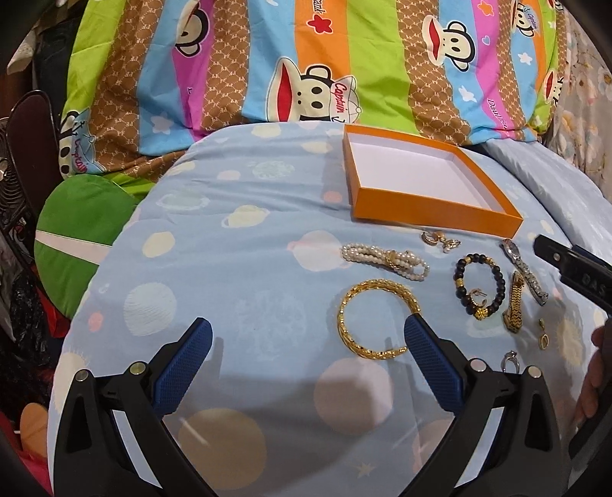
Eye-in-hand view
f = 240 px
### How far away does the surface at x=496, y=290 sit from the point where this was shot in inches?
Estimated at 6.1 in.

### Depth order question: does the striped cartoon-monkey quilt at x=306, y=57 come after the empty orange box at x=436, y=202 going away from the camera? Answer yes or no.
yes

### Which has the lower depth value, the surface at x=358, y=241 or the surface at x=435, y=131?
The surface at x=358, y=241 is the nearer one.

### How far is the surface at x=382, y=237 from where the picture was taken in inches?
I'd say 7.8 in.

### Estimate how far from the lens the surface at x=364, y=220 is. [inches]
Its depth is about 8.4 in.

### depth of the surface at x=311, y=231
[inches]
It's 8.0 in away.

### distance the striped cartoon-monkey quilt at x=306, y=57 and the surface at x=311, y=231
[inches]
~18.1 in

### I'd like the distance from the camera to the surface at x=350, y=146. [inches]
Roughly 10.2 in.

